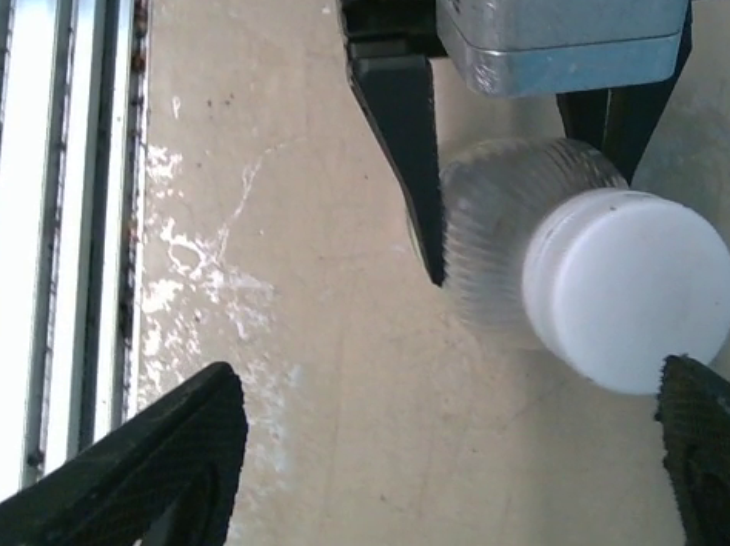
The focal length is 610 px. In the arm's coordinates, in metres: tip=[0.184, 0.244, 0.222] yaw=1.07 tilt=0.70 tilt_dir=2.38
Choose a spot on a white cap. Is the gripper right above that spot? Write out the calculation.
White cap: pixel (629, 269)
Going straight down, the gripper lands at: (364, 330)
Gap right in the image ~ 0.037 m
Gap up in the image ~ 0.019 m
Image right, in the arm's axes = (cos(yaw), sin(yaw)) = (cos(1.07), sin(1.07)) = (0.480, 0.877)
Image up, in the arm's axes = (-sin(yaw), cos(yaw)) = (-0.877, 0.480)
Move = gap right * image right + gap up * image up = 0.037 * (0.480, 0.877) + 0.019 * (-0.877, 0.480) = (0.001, 0.042) m
Goal = tip + move = (0.184, 0.244) + (0.001, 0.042) = (0.185, 0.286) m
Distance to move = sqrt(0.001**2 + 0.042**2) = 0.042 m
Lined up (within 0.02 m)? 0.042 >= 0.02, so no
